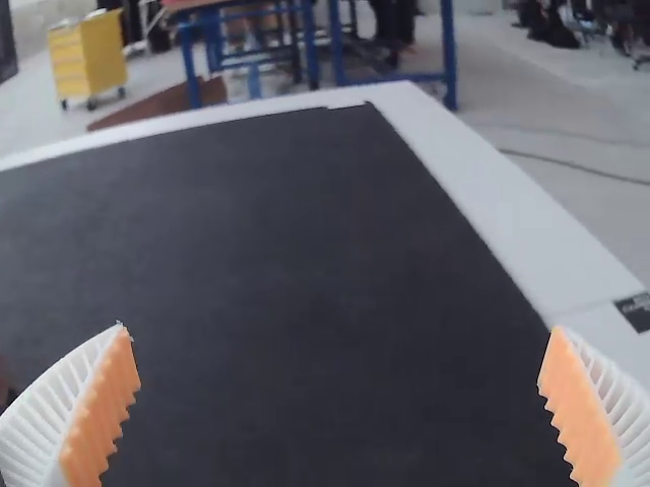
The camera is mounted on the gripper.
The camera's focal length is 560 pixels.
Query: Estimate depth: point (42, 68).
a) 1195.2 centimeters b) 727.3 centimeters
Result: b
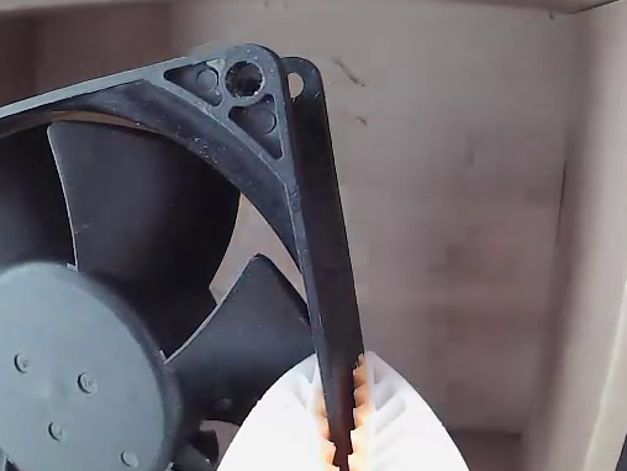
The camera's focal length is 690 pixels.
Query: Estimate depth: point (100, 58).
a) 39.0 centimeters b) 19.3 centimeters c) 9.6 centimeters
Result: b
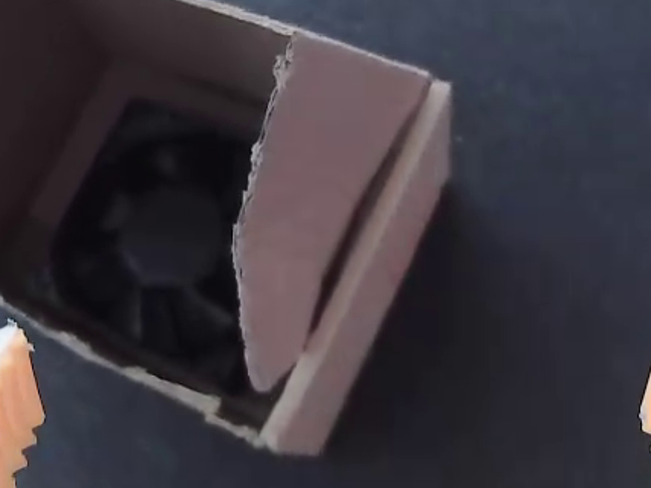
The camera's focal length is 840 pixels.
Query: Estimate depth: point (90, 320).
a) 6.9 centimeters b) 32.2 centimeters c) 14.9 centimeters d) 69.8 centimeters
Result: b
